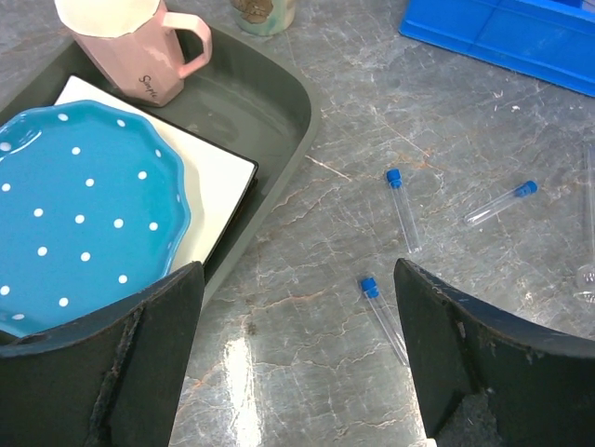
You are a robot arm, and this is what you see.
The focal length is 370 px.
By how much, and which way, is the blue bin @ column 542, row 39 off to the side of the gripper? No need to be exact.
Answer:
Right 0.25 m.
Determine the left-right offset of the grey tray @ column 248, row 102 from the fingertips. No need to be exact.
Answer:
Left 0.06 m.
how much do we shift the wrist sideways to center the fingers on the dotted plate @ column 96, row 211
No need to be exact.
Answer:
Left 0.17 m.
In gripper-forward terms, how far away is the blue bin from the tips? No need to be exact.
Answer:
0.30 m.
